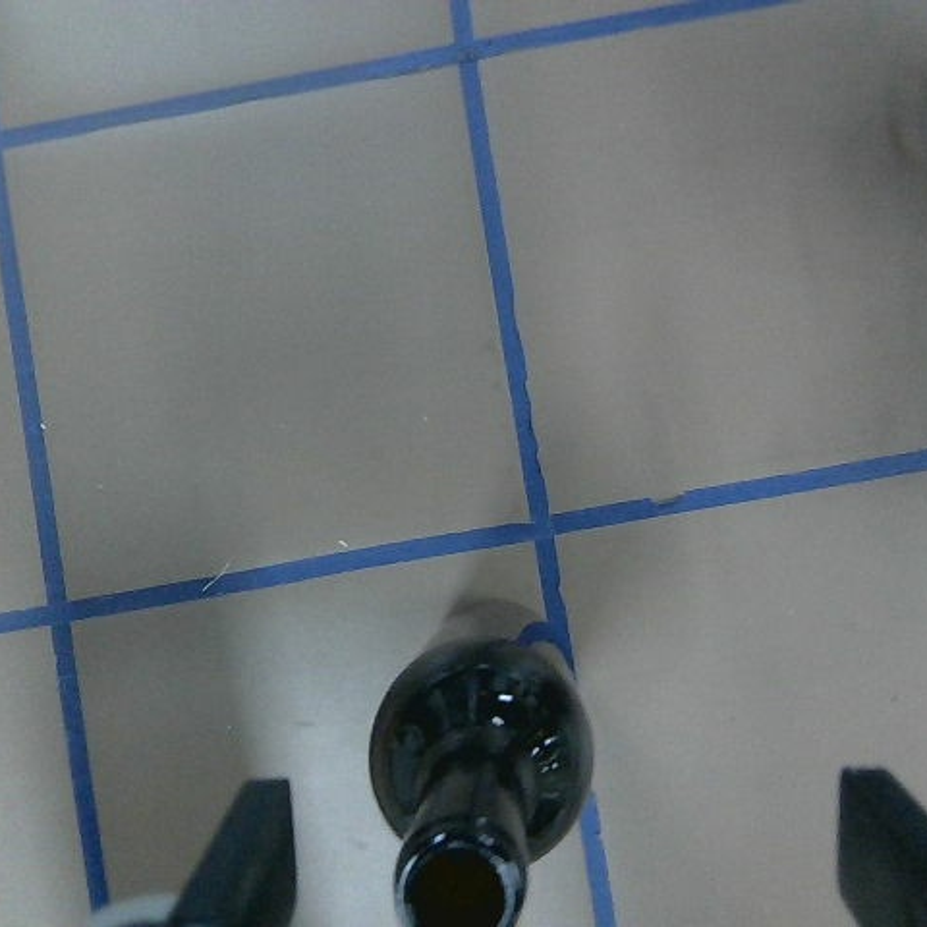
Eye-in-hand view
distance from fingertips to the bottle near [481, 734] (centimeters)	10
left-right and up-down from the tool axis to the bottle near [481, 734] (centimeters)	2 left, then 3 down
